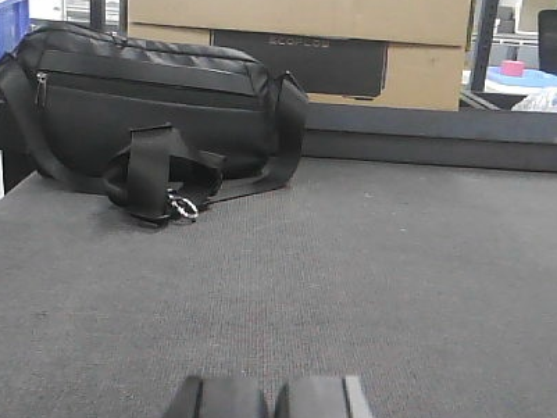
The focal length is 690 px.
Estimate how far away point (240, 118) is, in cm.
78.9
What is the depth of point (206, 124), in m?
0.776
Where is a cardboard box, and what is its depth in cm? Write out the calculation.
Position in the image: (366, 17)
Edges: (128, 4), (466, 28)
Span in the image = √((466 - 128)² + (28 - 4)²) = 339 px
Physical span ≈ 44.0 cm
Distance from the camera = focal length · physical span / span in the image = 690 · 44.0 / 339 = 89.6 cm
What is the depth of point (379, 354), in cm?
44.4
